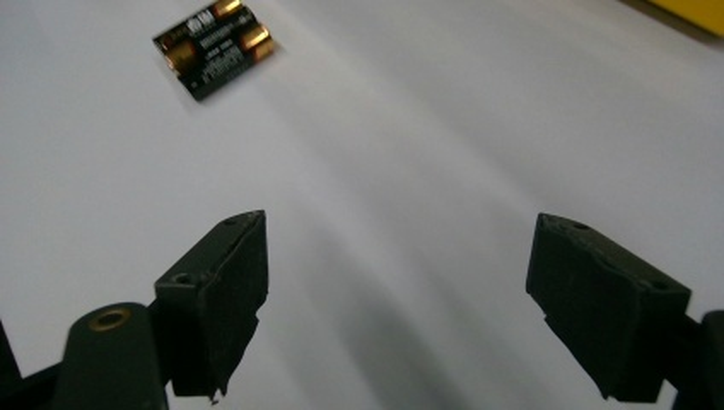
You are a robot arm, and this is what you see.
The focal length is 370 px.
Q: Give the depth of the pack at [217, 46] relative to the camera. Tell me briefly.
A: I'd estimate 185 millimetres.
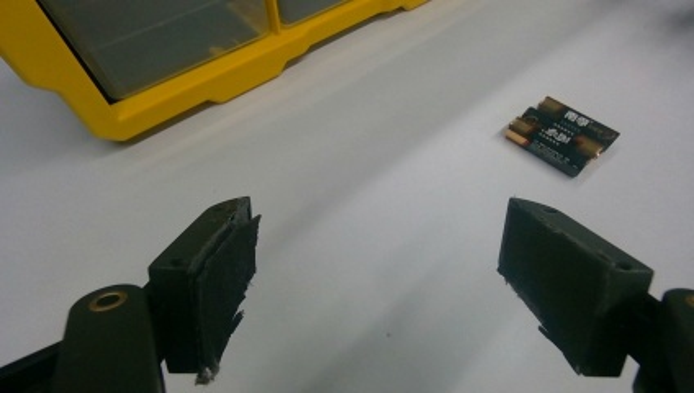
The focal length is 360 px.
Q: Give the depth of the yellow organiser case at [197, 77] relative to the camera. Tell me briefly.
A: I'd estimate 234 millimetres.
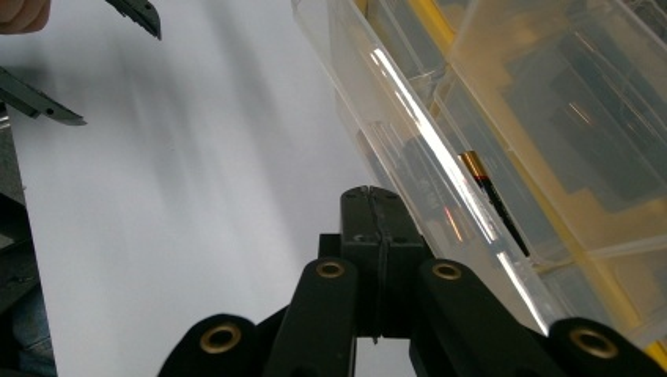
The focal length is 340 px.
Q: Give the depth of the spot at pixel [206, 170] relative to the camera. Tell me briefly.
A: I'd estimate 294 millimetres.
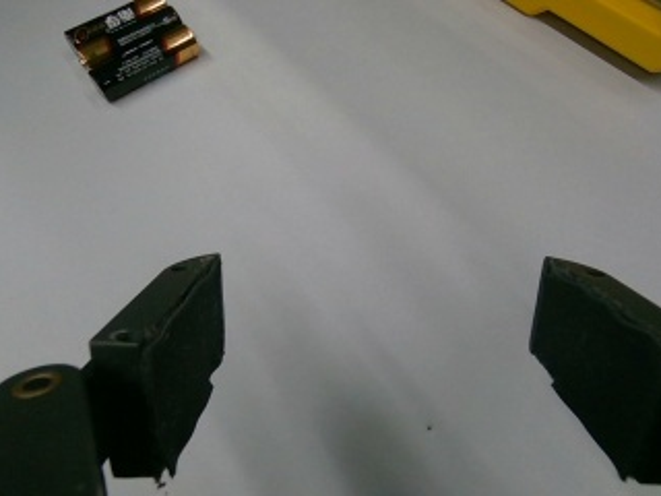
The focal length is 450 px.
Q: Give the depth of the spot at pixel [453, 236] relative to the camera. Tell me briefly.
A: I'd estimate 167 millimetres.
